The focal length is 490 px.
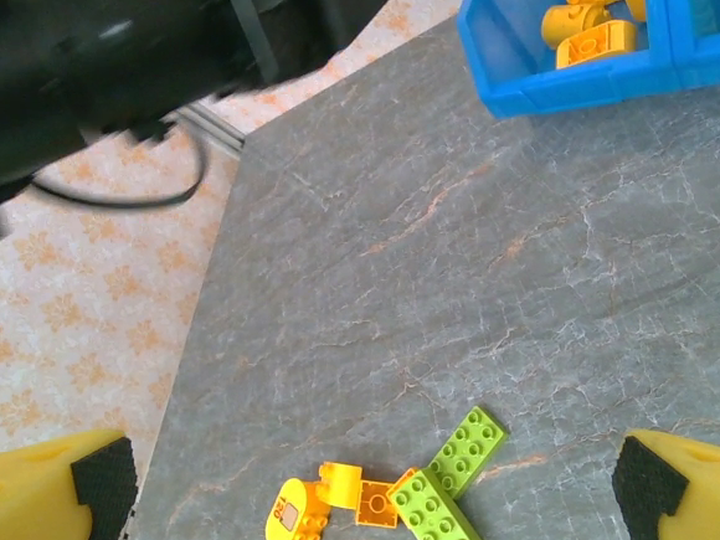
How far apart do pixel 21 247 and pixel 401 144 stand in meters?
0.549

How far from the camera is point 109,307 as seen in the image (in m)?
0.761

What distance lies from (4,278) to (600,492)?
746 mm

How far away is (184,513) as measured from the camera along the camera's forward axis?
58.6cm

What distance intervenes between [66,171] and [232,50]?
68.9cm

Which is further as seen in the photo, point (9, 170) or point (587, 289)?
point (587, 289)

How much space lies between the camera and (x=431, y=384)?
0.413m

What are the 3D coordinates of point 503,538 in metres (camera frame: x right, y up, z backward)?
(0.097, -0.182, -0.325)

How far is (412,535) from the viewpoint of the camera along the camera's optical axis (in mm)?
372

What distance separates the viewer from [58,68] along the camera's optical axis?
0.149 m

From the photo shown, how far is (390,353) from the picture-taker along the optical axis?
0.458 meters

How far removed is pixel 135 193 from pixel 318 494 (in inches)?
24.11

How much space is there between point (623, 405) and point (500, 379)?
3.52 inches

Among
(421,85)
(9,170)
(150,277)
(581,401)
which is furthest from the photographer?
(150,277)

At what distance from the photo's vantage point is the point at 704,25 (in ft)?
1.016

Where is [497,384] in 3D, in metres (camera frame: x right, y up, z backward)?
(0.106, -0.088, -0.371)

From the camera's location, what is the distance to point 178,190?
86.8 centimetres

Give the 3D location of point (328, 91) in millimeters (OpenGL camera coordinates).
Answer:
(-48, 275, -746)

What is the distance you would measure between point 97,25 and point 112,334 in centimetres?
70.0

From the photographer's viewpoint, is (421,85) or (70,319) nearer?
(421,85)

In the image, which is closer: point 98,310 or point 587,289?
point 587,289

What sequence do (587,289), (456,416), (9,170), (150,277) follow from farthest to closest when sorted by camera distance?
1. (150,277)
2. (456,416)
3. (587,289)
4. (9,170)

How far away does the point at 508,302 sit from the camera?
39.2 centimetres
